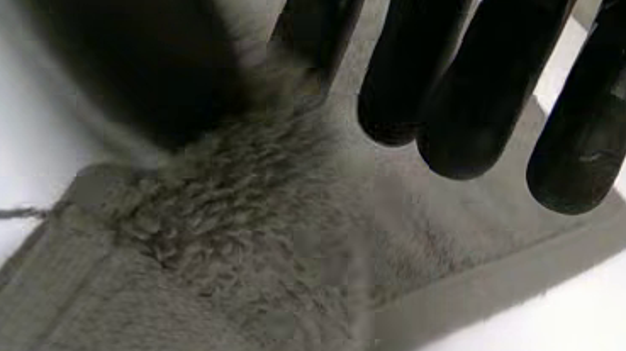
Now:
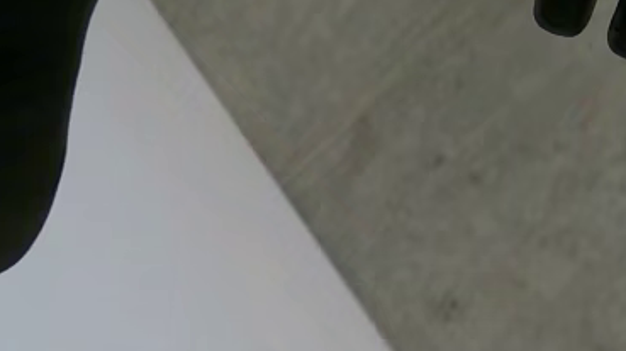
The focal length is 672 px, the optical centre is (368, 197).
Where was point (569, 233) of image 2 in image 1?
out of view
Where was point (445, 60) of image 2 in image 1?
out of view
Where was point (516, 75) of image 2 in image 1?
out of view
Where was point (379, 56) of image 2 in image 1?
out of view
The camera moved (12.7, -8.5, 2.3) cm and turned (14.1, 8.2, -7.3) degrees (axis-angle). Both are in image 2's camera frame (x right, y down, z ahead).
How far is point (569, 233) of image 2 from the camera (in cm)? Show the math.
Same point in image 1: out of view, so can't triangulate
Depth by eye ≈ 57.6 cm
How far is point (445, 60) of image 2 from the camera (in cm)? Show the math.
Same point in image 1: out of view, so can't triangulate
Depth by eye ≈ 62.9 cm
